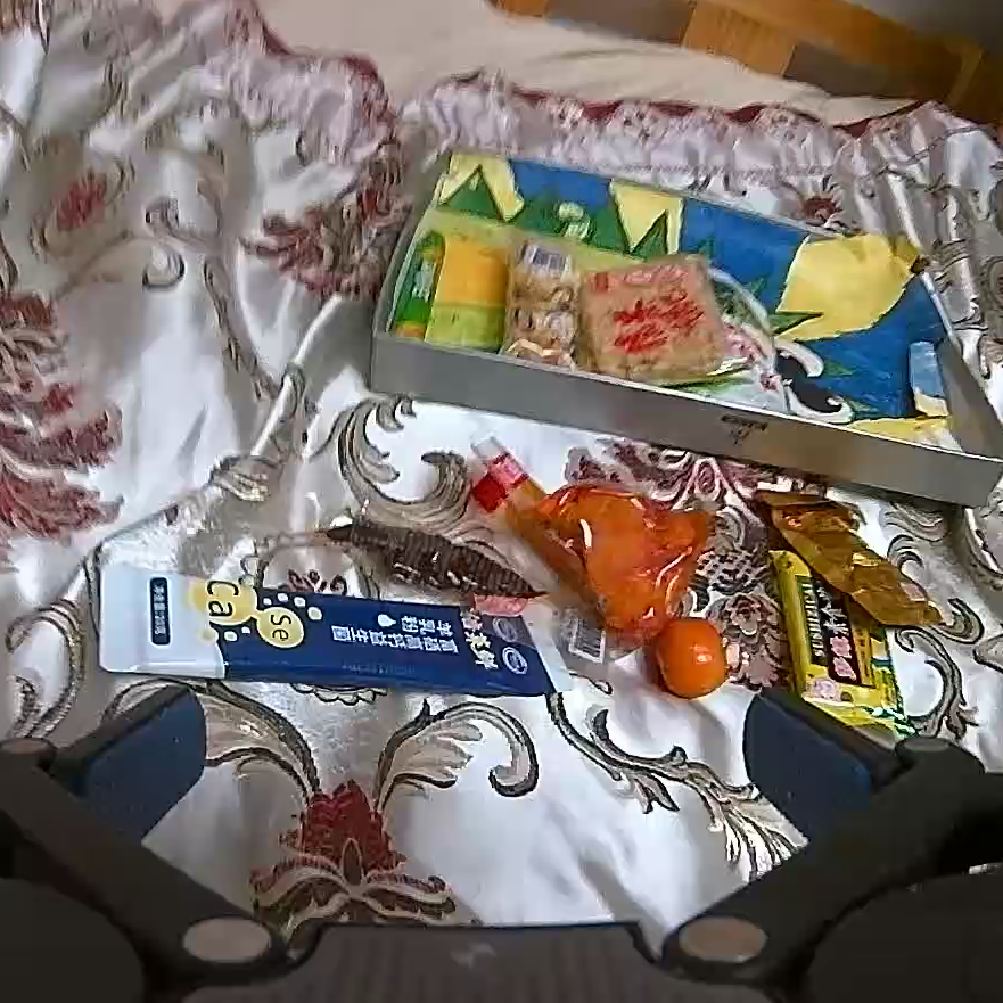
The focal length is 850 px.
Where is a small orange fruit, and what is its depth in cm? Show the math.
Position in the image: (690, 657)
Opposite edges: (676, 618), (701, 696)
Apparent size = sqrt((701 - 676)^2 + (696 - 618)^2) = 82 px
Physical size: about 3.4 cm
Depth = focal length * physical size / apparent size = 850 * 3.4 / 82 = 35.2 cm
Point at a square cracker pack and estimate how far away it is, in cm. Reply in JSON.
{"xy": [652, 321], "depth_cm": 43.9}
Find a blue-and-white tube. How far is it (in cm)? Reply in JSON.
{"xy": [320, 629], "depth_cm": 28.5}
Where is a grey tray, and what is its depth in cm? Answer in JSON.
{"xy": [698, 418], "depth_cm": 39.9}
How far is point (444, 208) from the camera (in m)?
0.55
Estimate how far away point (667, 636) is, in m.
0.34
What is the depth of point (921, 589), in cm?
38.2
